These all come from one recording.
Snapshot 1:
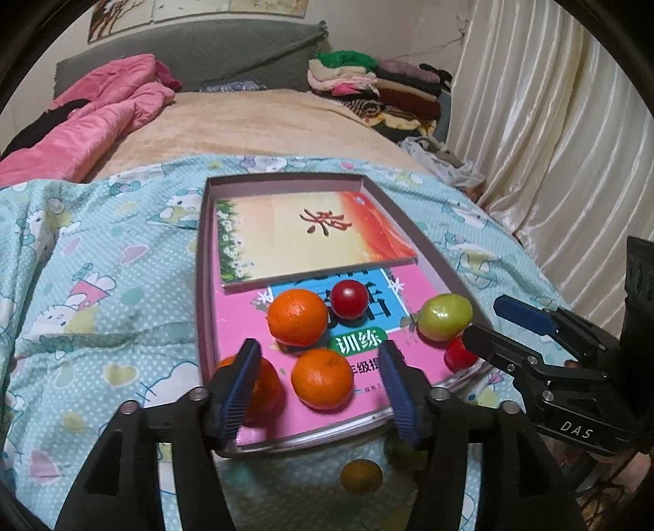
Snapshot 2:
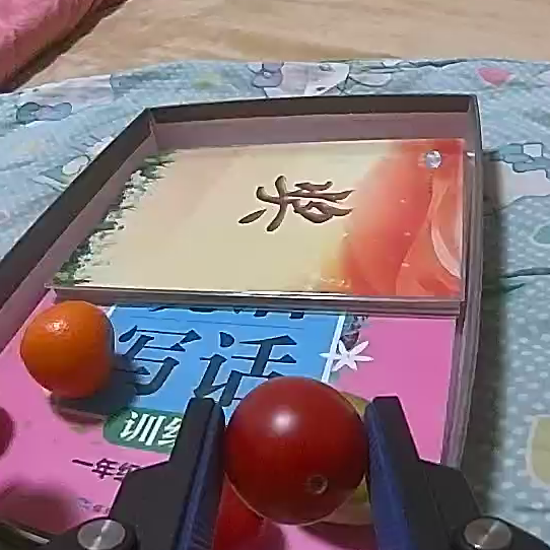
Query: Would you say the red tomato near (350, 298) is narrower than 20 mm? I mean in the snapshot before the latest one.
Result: no
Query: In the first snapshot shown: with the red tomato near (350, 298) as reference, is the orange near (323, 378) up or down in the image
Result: down
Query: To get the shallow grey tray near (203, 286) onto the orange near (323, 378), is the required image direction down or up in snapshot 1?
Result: down
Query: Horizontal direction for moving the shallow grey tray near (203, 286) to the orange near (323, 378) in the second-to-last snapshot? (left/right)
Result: right
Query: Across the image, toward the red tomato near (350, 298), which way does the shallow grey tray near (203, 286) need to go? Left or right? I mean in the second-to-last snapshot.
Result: right
